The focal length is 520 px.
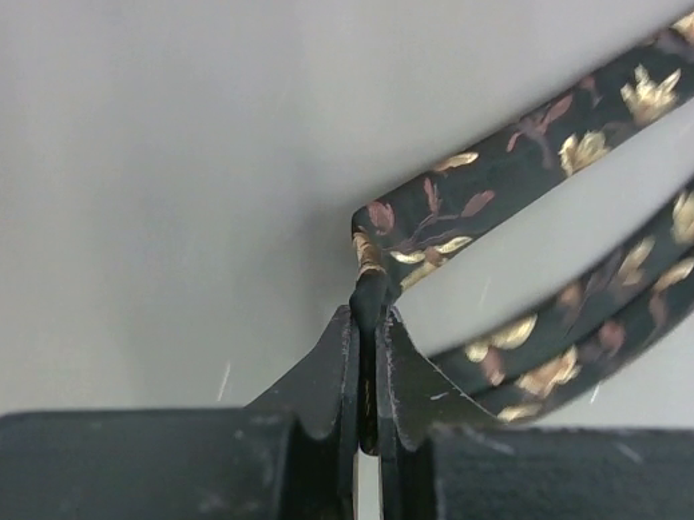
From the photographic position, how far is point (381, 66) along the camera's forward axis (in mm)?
187

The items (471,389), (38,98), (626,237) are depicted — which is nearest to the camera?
(38,98)

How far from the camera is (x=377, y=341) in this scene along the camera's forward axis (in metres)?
0.115

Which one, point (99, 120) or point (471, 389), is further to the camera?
point (471, 389)

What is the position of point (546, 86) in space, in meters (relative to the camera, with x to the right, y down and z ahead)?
(0.080, -0.070, 0.204)

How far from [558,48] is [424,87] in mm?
63

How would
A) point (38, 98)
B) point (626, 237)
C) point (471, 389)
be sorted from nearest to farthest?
point (38, 98) → point (471, 389) → point (626, 237)

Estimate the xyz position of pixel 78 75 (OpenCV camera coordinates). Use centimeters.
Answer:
(-8.3, -5.7, 16.1)

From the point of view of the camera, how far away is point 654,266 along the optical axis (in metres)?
0.214

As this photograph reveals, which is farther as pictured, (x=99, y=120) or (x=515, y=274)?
(x=515, y=274)

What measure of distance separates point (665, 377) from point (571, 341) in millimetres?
54

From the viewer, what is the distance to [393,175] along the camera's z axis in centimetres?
18.8

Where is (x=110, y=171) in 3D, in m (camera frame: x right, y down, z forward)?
(-0.073, -0.027, 0.163)

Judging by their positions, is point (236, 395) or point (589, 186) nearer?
point (236, 395)

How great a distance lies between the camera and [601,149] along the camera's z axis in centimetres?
20.2

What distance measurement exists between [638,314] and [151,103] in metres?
0.202

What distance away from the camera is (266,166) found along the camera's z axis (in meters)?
0.176

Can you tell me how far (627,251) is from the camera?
0.693 feet

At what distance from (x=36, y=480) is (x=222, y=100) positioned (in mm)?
156

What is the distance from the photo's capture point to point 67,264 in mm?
160

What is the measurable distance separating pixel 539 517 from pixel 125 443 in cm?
2.6

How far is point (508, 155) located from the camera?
0.189 m

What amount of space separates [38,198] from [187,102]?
0.054 m
